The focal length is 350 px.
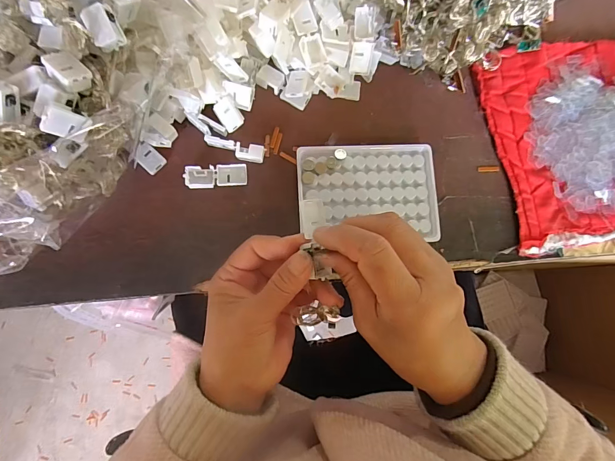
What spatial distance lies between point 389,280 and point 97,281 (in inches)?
10.33

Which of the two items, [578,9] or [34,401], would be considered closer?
[578,9]

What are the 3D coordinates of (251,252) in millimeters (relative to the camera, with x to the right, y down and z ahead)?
(-41, 16, 257)

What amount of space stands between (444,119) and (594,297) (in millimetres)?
784

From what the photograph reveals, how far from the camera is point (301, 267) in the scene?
0.23 meters

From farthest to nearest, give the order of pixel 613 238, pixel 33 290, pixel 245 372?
pixel 613 238, pixel 33 290, pixel 245 372

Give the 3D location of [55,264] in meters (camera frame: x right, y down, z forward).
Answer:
(-0.220, 0.030, 0.307)

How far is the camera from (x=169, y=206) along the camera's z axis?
0.32m

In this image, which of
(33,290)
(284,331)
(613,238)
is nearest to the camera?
(284,331)

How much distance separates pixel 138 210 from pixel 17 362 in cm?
97.8

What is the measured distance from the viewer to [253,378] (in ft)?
0.81

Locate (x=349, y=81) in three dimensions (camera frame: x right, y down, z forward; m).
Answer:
(0.042, -0.148, 0.349)

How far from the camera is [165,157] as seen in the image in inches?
13.00

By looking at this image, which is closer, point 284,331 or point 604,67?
point 284,331

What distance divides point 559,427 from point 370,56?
33.2 cm

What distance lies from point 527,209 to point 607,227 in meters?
0.08

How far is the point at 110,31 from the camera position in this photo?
248 millimetres

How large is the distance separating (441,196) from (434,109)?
0.09m

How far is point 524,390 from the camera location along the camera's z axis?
0.24 metres

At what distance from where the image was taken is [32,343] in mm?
968

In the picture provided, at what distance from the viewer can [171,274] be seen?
315 millimetres

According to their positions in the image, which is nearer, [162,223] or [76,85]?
[76,85]

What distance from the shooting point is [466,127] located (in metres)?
0.36
